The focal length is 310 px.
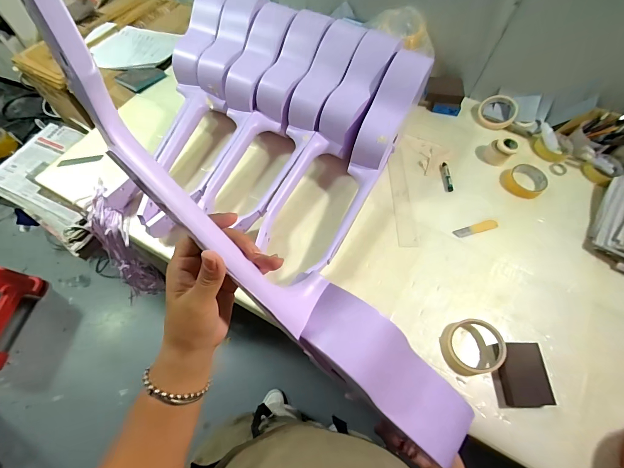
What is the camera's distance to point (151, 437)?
0.276 m

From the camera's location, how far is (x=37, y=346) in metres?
1.237

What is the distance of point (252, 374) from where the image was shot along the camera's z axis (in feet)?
3.856

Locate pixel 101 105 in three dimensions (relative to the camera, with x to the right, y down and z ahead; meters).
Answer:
(-0.123, -0.075, 0.182)

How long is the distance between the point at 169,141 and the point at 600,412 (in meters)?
0.927

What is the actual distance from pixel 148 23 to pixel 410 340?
1229 millimetres

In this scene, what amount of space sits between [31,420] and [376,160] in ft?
4.959

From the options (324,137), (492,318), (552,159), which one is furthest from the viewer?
(552,159)

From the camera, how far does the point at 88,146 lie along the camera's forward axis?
0.742m

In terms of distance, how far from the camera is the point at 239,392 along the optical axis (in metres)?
1.159

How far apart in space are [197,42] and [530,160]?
0.809m

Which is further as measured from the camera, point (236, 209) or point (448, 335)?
point (236, 209)

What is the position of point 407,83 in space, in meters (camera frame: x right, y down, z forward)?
(0.184, -0.290, 0.602)

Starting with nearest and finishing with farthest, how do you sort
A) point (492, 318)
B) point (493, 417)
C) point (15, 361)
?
point (493, 417) < point (492, 318) < point (15, 361)

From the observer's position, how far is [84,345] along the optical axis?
4.158 ft

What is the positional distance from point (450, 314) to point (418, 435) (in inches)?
12.17

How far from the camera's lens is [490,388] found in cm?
51.9

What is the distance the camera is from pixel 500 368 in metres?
0.525

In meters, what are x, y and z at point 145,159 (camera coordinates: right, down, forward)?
(-0.112, -0.050, 0.210)

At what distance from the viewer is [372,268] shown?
24.91 inches

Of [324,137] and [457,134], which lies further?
[457,134]

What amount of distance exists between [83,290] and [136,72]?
0.969 m

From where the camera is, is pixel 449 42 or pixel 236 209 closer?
pixel 236 209
